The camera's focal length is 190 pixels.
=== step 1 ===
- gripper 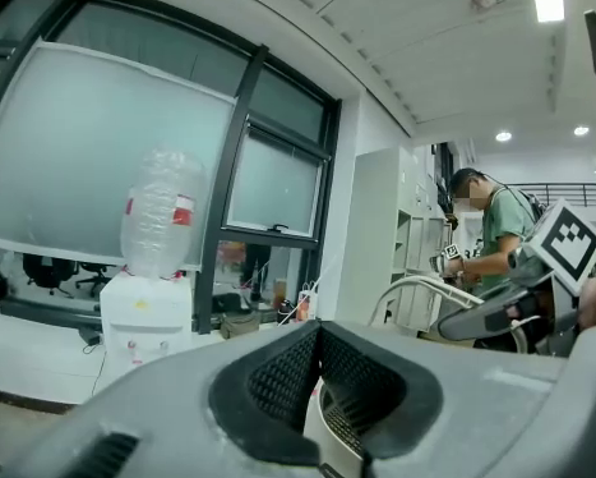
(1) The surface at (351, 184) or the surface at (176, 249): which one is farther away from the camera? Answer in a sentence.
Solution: I think the surface at (351, 184).
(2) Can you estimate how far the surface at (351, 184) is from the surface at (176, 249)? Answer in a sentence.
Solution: It comes to 1.38 meters.
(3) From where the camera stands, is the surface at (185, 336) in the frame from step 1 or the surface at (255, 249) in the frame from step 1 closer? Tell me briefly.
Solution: Closer: the surface at (185, 336) in the frame from step 1
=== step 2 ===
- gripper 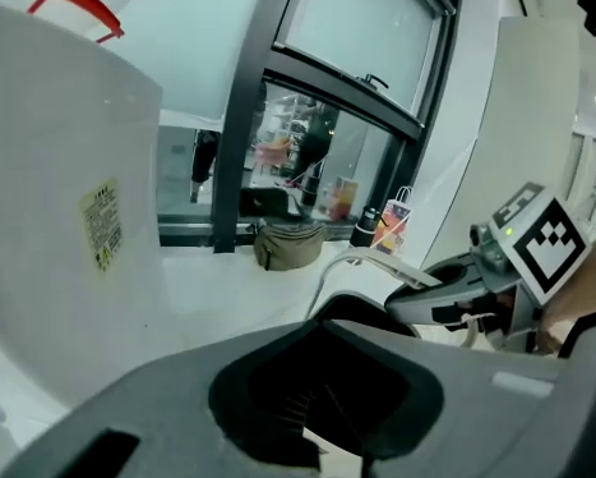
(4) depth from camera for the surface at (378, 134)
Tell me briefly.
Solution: Somewhere near 0.95 meters.
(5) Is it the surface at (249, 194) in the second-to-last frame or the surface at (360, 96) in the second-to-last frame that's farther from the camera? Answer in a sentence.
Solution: I think the surface at (360, 96) in the second-to-last frame.
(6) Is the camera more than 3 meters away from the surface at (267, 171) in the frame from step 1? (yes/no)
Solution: No.
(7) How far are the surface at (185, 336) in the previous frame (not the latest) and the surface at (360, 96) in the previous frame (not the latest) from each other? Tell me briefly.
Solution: Best guess: 2.31 meters.
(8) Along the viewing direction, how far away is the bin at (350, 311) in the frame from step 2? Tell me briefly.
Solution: Around 0.38 meters.
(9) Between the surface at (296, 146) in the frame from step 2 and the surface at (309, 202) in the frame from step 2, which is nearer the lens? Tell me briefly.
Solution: the surface at (296, 146) in the frame from step 2
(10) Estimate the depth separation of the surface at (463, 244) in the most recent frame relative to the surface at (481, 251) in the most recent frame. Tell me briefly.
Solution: Close to 0.59 meters.
